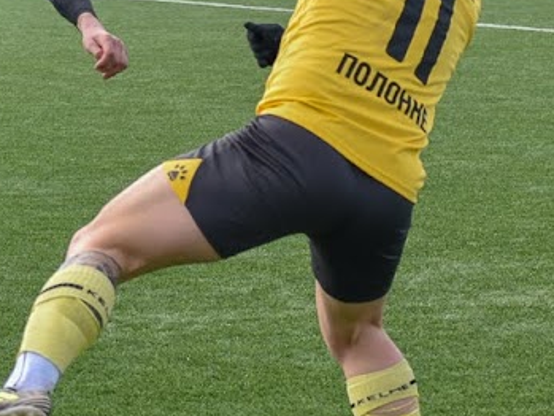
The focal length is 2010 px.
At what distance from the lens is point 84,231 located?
3892 mm

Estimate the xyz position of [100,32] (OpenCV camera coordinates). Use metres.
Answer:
(-0.39, -0.39, 4.40)

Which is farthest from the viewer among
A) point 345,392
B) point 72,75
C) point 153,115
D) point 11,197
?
point 72,75

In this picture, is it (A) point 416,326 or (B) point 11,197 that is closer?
(A) point 416,326

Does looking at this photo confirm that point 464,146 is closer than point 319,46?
No

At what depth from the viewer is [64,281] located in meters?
3.71

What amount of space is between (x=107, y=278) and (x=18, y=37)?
12547 millimetres

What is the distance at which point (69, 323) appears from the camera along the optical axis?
12.0 ft

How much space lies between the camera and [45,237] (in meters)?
7.63

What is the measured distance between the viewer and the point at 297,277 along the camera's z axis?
688 centimetres

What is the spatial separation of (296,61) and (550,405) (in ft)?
5.31

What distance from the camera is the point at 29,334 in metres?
3.65

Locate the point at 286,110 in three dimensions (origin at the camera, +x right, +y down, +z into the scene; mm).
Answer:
(19, -191, 3940)

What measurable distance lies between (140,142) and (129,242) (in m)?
6.28

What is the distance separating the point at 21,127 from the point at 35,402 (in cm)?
733

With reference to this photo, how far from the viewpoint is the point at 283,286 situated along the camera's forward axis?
673 cm

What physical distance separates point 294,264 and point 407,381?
2.89 meters

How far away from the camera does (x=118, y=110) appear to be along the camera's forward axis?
37.2 ft

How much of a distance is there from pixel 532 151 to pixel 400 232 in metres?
5.85

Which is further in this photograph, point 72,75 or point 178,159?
point 72,75

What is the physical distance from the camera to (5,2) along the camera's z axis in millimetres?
20054

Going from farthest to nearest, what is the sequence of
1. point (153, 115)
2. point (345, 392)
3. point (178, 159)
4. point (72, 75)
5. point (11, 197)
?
point (72, 75), point (153, 115), point (11, 197), point (345, 392), point (178, 159)

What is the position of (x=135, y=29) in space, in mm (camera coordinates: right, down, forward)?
(-1150, -1455, 16318)
